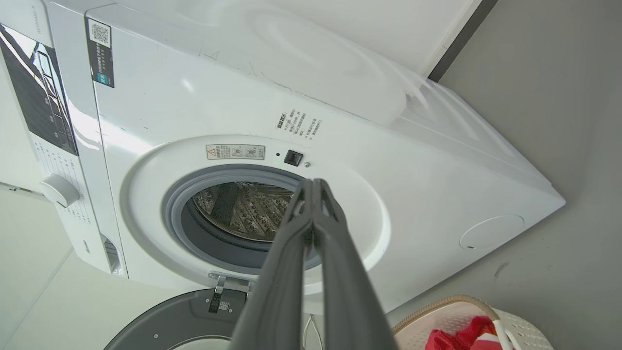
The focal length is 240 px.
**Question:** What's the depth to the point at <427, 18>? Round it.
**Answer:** 71 cm

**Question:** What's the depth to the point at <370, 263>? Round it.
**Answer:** 50 cm

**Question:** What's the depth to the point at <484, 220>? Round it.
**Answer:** 41 cm

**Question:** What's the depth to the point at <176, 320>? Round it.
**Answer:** 50 cm

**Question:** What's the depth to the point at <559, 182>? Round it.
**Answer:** 42 cm

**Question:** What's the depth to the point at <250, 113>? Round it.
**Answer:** 27 cm

